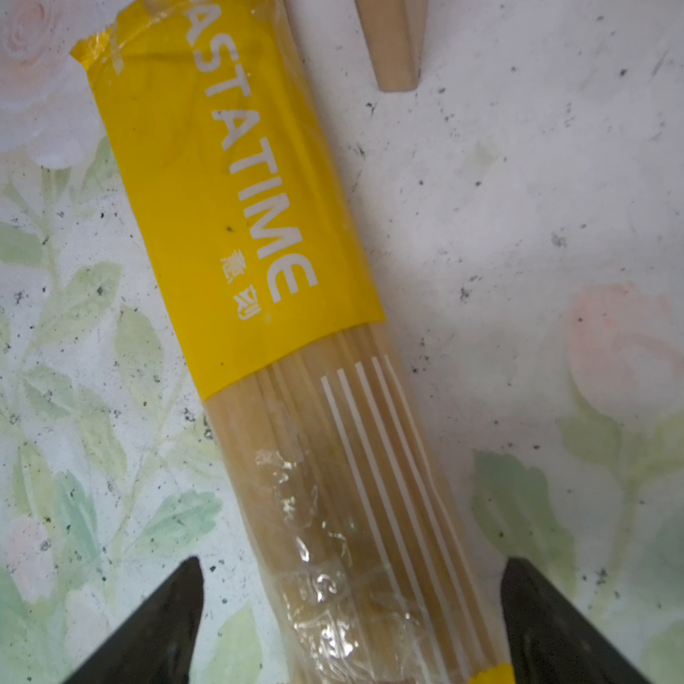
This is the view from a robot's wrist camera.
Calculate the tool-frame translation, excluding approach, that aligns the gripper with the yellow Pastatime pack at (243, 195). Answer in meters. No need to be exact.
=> It's 0.03 meters left and 0.08 meters up.
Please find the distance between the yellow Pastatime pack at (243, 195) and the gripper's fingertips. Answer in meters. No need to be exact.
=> I'd put it at 0.11 meters.
